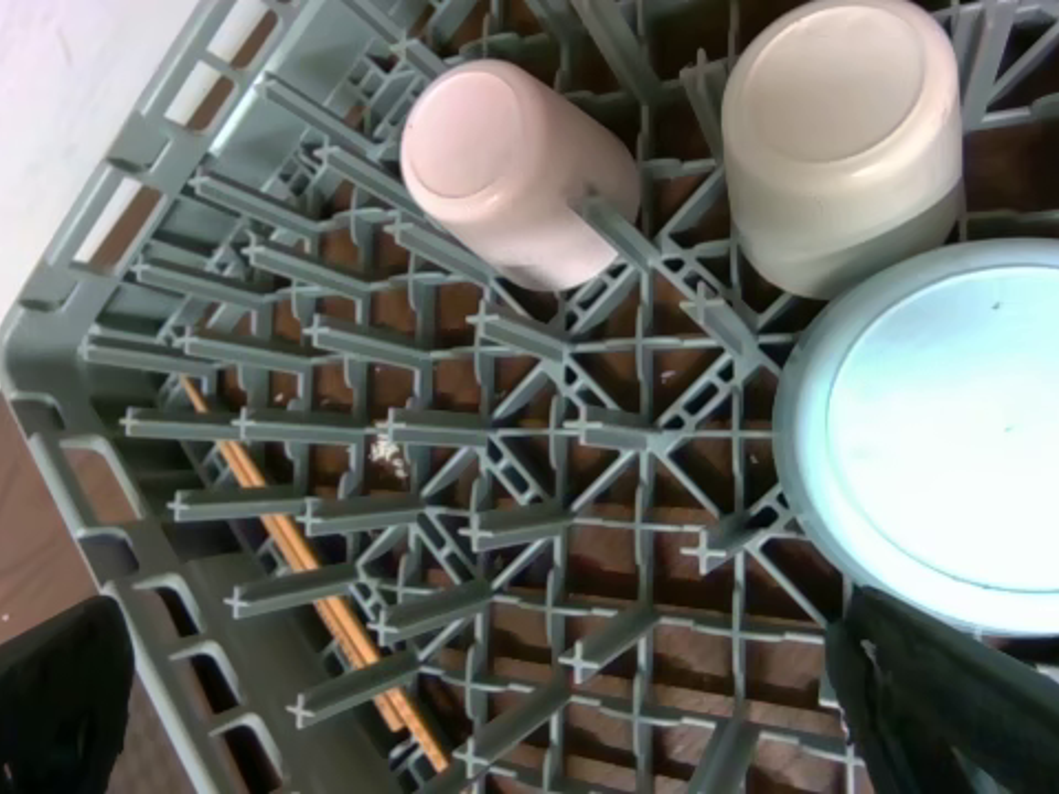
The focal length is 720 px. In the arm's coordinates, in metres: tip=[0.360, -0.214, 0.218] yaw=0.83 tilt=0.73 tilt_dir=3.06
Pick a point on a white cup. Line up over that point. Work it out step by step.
White cup: pixel (508, 155)
Spot straight below the gripper: (722, 548)
Offset right in the picture ≈ -0.049 m
Offset up in the picture ≈ 0.130 m
Picture right, in the arm's axes = (cos(yaw), sin(yaw)) = (cos(0.83), sin(0.83)) = (0.675, 0.738)
Picture up, in the arm's axes = (-sin(yaw), cos(yaw)) = (-0.738, 0.675)
Move = offset right · picture right + offset up · picture up = -0.049 · (0.675, 0.738) + 0.130 · (-0.738, 0.675) = (-0.129, 0.052) m
Goal = tip + move = (0.360, -0.214) + (-0.129, 0.052) = (0.231, -0.162) m
Distance to move = √((-0.129)² + 0.052²) = 0.139 m
Lined up already (within 0.02 m)? 0.139 ≥ 0.02, so no
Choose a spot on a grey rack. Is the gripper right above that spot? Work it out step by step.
Grey rack: pixel (279, 252)
Spot straight below the gripper: (722, 548)
Offset right in the picture ≈ -0.198 m
Offset up in the picture ≈ 0.135 m
Picture right, in the arm's axes = (cos(yaw), sin(yaw)) = (cos(0.83), sin(0.83)) = (0.675, 0.738)
Picture up, in the arm's axes = (-sin(yaw), cos(yaw)) = (-0.738, 0.675)
Move = offset right · picture right + offset up · picture up = -0.198 · (0.675, 0.738) + 0.135 · (-0.738, 0.675) = (-0.233, -0.055) m
Goal = tip + move = (0.360, -0.214) + (-0.233, -0.055) = (0.127, -0.269) m
Distance to move = √((-0.233)² + (-0.055)²) = 0.239 m
Lined up (within 0.02 m)? 0.239 ≥ 0.02, so no
